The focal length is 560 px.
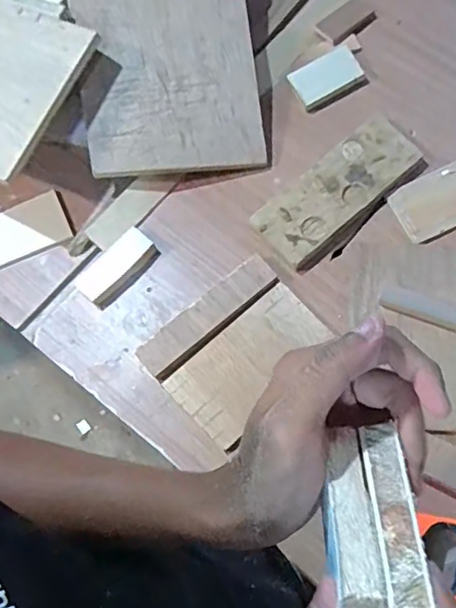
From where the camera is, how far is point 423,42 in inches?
33.86

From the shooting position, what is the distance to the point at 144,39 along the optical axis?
2.710ft

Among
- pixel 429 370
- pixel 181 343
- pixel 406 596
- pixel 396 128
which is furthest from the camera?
pixel 396 128

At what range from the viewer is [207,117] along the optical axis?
0.818 meters

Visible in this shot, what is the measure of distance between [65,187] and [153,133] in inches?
5.54

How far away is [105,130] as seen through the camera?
31.43 inches

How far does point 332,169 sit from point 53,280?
40.2 centimetres

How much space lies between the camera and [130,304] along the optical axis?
768 mm

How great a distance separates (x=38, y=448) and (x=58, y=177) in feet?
1.824

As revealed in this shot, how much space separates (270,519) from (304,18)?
83.9 cm

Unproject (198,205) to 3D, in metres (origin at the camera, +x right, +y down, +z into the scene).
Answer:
(-0.036, -0.128, 0.802)

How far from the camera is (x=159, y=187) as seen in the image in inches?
32.03

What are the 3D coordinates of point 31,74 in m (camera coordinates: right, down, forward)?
(-0.231, -0.269, 0.770)

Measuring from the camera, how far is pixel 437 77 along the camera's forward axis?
83.0 cm

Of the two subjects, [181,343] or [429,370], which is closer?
[429,370]

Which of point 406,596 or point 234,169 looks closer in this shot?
point 406,596

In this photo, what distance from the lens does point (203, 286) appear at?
75.9cm

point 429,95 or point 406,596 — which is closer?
point 406,596

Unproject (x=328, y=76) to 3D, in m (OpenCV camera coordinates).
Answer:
(0.148, -0.316, 0.848)

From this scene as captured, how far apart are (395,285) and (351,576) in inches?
21.97

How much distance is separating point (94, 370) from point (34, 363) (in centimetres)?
88.0

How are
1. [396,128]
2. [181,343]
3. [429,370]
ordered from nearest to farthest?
1. [429,370]
2. [181,343]
3. [396,128]

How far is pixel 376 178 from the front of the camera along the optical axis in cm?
76.8
